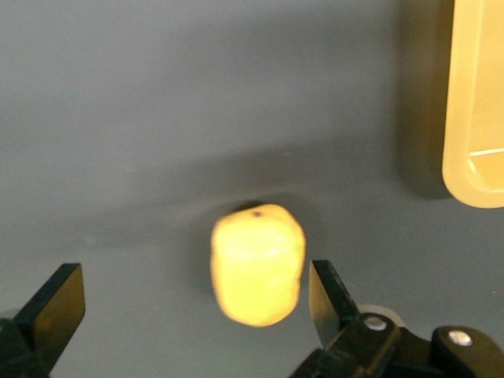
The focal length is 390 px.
1. Ignoring left-right and up-down, how far ahead of the fingers along the approach axis is the potato in cm? Round it.
7 cm
2. By how much, and which way, is the potato off to the side of the gripper in cm? Round it.
Right 3 cm
